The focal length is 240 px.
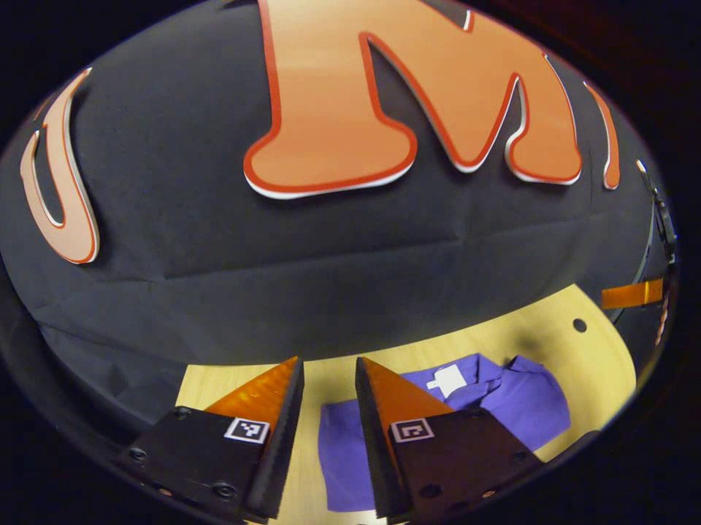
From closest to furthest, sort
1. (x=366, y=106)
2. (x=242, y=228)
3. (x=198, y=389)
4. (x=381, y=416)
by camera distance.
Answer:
(x=381, y=416)
(x=366, y=106)
(x=242, y=228)
(x=198, y=389)

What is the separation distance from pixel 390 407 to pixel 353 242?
6.46 inches

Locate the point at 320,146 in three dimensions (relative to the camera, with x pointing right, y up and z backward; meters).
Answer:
(-0.018, 0.088, -0.137)

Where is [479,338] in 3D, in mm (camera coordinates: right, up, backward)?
(283, -182, -425)

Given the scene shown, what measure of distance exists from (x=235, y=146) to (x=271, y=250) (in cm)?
11.0

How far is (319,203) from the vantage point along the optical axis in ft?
0.59

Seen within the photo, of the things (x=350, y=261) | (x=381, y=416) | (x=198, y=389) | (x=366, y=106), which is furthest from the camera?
(x=198, y=389)

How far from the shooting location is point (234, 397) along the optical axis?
82 mm

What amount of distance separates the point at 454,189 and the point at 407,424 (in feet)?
0.68

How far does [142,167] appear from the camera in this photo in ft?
0.37

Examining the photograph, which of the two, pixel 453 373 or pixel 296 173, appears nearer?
pixel 296 173

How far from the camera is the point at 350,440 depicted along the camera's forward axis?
0.939ft

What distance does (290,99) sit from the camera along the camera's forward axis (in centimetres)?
10.7

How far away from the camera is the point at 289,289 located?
0.24 meters

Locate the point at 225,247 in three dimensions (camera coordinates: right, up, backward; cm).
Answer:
(-11.1, 1.6, -18.8)

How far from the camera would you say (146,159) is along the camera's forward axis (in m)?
0.11

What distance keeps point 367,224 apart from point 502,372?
43.1 centimetres

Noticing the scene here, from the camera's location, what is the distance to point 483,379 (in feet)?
1.12

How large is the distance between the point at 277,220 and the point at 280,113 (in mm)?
99

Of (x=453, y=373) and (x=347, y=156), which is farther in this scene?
(x=453, y=373)

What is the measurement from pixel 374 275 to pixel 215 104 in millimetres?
235

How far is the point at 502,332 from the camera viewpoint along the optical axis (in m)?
0.43

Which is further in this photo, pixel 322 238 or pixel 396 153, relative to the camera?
pixel 322 238
